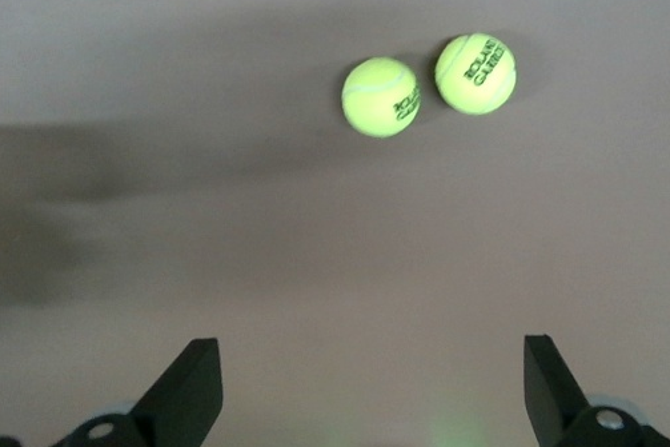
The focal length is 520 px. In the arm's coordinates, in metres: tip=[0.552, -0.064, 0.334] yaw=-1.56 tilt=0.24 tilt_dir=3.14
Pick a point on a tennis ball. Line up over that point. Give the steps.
Tennis ball: pixel (381, 96)
Spot straight below the gripper: (390, 109)
Offset right in the picture: about -0.008 m
Offset up in the picture: about 0.011 m
Picture right, in the arm's axes = (cos(yaw), sin(yaw)) = (cos(-1.56), sin(-1.56)) = (0.011, -1.000)
Picture up, in the arm's axes = (-sin(yaw), cos(yaw)) = (1.000, 0.011)
Move = offset right * picture right + offset up * picture up = -0.008 * (0.011, -1.000) + 0.011 * (1.000, 0.011) = (0.011, 0.008) m
Goal = tip + move = (0.552, -0.064) + (0.011, 0.008) = (0.563, -0.056) m
Length of the move = sqrt(0.011^2 + 0.008^2) = 0.014 m
Lined up to begin with (within 0.02 m)? 0.014 < 0.02, so yes
